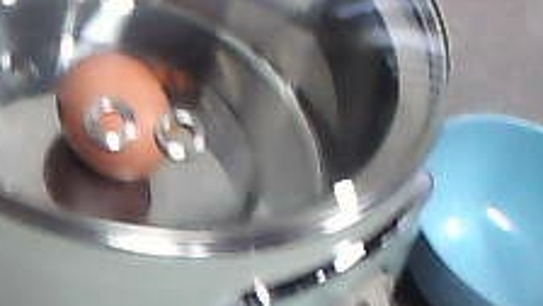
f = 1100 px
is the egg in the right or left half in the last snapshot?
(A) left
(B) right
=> A
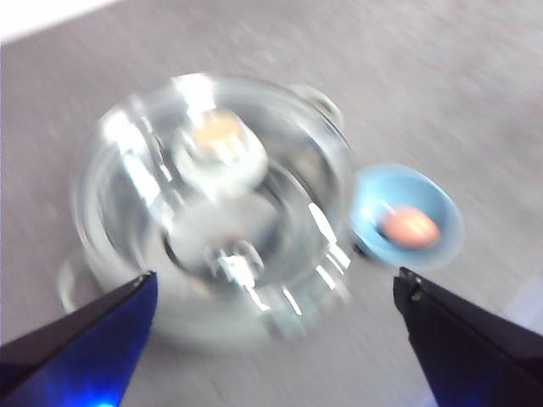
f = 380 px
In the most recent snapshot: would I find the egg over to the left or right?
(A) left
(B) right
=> B
